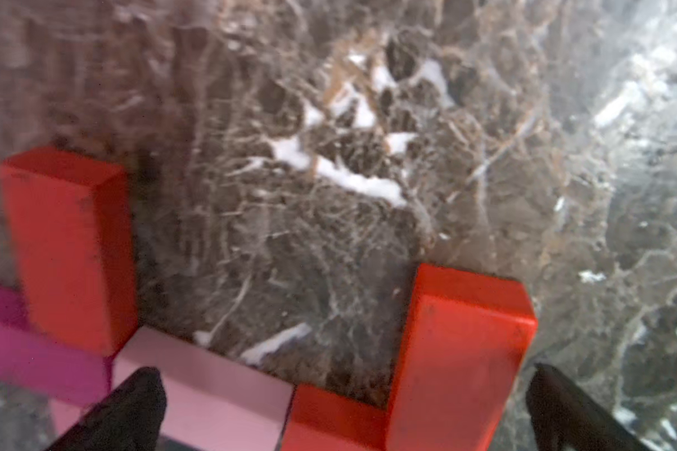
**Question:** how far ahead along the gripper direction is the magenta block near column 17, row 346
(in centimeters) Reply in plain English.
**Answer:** The magenta block near column 17, row 346 lies ahead of the gripper tips, along the gripper axis, by 3.1 centimeters.

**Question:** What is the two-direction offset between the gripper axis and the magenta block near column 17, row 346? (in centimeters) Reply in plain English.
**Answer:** Aligning the claw with the magenta block near column 17, row 346 in gripper coordinates takes 11.6 centimeters to the left and 2.4 centimeters down.

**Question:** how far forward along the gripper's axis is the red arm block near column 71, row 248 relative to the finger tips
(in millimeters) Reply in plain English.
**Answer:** Along the gripper's pointing direction, the red arm block near column 71, row 248 lies ahead of the fingertips by 27 millimeters.

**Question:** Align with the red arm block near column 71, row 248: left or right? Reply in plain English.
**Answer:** To grasp the red arm block near column 71, row 248, the jaws have to slide left.

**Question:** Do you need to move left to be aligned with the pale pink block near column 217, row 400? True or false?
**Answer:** True

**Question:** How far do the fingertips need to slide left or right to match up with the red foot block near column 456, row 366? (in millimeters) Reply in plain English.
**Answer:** The left-right offset of the red foot block near column 456, row 366 with respect to the end effector is 30 millimeters to the right.

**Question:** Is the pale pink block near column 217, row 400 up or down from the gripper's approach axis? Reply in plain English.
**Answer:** For pointing at the pale pink block near column 217, row 400, the required vertical shift in the gripper's frame is down.

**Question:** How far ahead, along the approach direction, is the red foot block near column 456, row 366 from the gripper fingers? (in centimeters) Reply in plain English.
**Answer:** The forward offset of the red foot block near column 456, row 366 from the gripper's fingertips along the tool axis is 0.7 centimeters.

